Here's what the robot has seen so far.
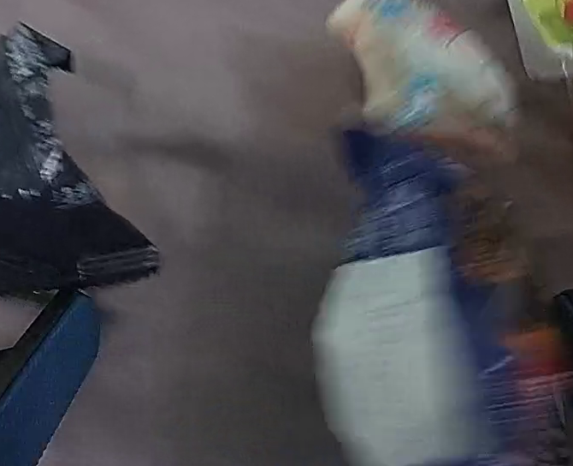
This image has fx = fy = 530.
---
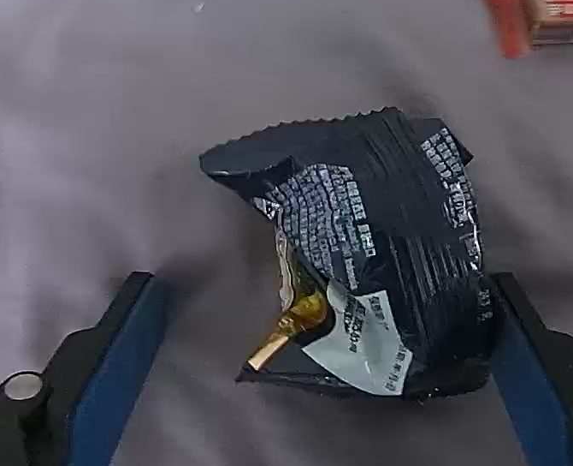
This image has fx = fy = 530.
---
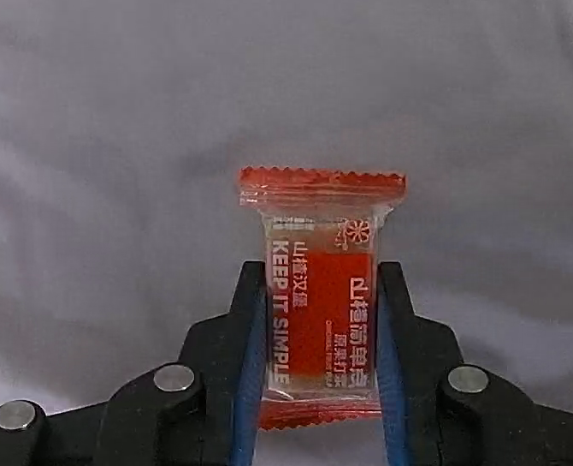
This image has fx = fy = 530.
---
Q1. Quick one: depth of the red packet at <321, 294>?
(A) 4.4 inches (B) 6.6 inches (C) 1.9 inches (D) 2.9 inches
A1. A

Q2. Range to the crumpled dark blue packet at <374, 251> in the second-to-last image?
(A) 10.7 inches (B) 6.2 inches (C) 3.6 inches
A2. C

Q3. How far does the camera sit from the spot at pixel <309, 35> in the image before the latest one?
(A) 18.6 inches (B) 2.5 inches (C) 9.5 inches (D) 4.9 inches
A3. D

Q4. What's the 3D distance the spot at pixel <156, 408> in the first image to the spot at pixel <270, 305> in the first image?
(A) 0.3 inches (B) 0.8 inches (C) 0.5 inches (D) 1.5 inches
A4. D

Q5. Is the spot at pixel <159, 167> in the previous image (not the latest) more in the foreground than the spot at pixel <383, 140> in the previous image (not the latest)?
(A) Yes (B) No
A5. B

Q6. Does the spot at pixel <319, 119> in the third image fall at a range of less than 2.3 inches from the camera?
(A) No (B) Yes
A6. A

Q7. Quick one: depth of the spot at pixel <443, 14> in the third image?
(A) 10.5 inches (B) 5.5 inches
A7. B

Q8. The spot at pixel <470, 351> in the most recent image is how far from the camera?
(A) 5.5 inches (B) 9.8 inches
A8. A

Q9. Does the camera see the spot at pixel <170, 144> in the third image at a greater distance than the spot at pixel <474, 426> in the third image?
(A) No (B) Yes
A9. B

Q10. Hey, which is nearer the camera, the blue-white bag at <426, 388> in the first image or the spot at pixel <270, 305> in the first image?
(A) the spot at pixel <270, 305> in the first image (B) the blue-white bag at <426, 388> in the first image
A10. B

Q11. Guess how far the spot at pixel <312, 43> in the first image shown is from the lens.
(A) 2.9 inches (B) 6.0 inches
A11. B

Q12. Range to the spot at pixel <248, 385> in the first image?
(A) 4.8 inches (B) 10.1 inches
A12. A

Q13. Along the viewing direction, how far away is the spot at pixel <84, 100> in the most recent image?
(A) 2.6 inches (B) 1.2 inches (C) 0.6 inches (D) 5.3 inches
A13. D

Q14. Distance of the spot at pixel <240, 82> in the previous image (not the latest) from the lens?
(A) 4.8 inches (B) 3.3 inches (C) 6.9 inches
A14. A

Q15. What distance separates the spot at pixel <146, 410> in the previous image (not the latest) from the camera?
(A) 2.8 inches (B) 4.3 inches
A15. B

